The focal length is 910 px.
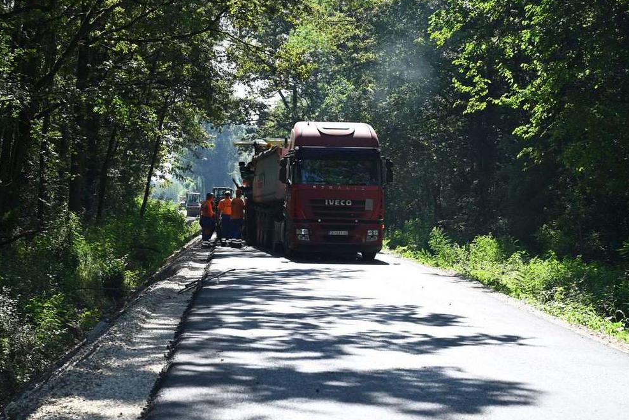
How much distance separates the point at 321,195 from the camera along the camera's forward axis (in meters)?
24.9

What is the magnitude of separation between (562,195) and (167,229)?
16039mm

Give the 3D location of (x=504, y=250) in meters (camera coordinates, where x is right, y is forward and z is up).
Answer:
(5.87, 28.08, -1.26)

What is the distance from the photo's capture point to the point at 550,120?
23734 millimetres

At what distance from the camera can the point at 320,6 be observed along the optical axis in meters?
29.3

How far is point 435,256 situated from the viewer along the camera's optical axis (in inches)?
1176

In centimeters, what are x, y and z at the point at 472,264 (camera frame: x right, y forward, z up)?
(435, 2502, -151)

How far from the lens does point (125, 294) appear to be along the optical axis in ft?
68.4

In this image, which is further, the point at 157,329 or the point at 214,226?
the point at 214,226

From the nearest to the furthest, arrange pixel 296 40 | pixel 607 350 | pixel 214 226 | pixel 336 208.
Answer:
pixel 607 350 → pixel 336 208 → pixel 214 226 → pixel 296 40

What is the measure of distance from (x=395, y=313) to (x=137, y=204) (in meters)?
35.5

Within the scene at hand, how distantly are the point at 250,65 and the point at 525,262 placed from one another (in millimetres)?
9556

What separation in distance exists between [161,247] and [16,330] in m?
19.7

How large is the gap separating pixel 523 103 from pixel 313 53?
37240mm

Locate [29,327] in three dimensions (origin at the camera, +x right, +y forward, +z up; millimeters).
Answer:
(-3989, 12671, -1642)

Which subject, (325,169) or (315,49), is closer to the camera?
(325,169)

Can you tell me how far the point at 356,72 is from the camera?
49980 mm

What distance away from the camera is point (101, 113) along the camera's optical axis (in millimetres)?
19115

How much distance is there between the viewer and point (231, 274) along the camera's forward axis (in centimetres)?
1978

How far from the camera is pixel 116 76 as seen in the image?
80.7ft

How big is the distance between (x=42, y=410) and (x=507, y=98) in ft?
64.5

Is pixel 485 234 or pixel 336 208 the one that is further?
pixel 485 234

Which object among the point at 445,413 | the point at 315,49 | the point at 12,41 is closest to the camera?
the point at 445,413
